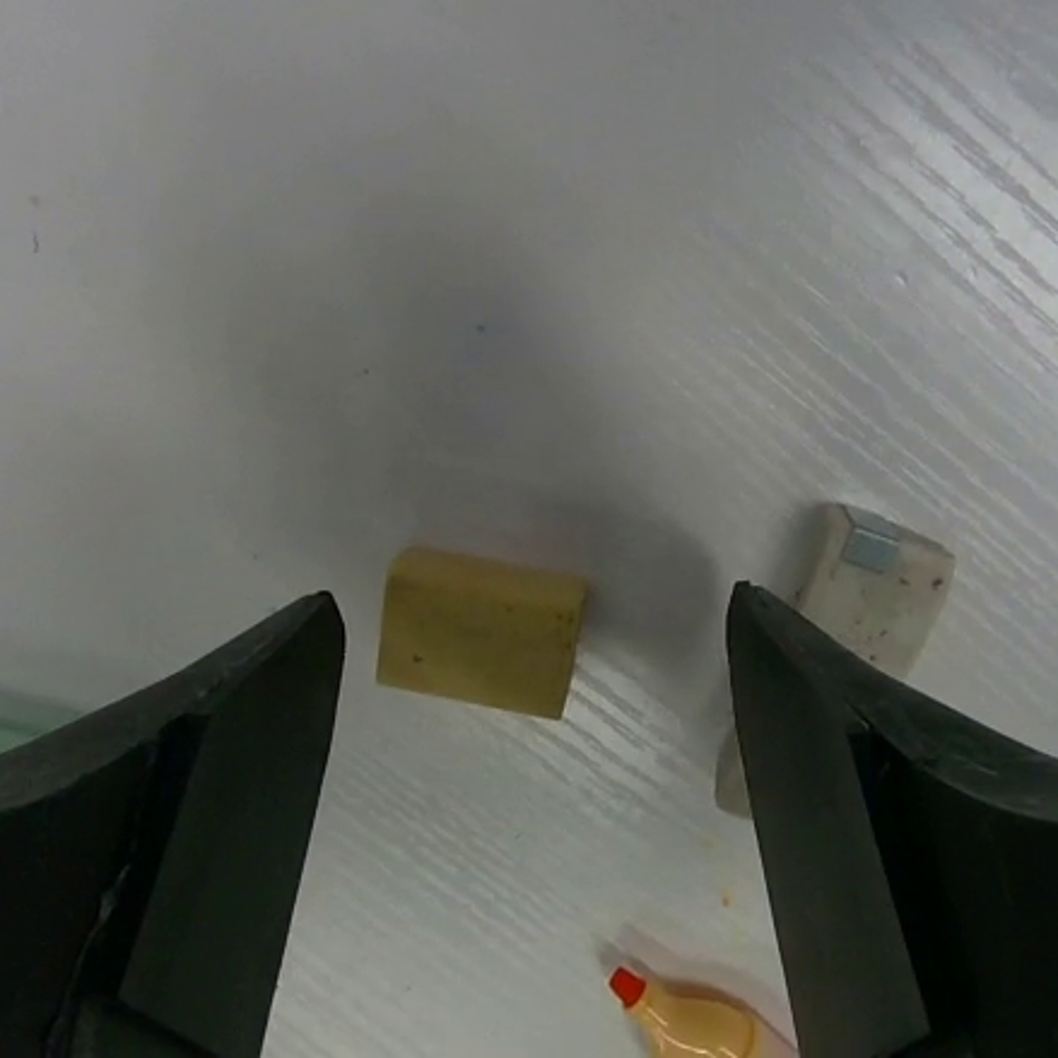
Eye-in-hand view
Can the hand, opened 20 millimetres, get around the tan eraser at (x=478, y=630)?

No

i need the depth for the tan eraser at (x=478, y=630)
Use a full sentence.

The camera sees the tan eraser at (x=478, y=630) at a depth of 0.153 metres.

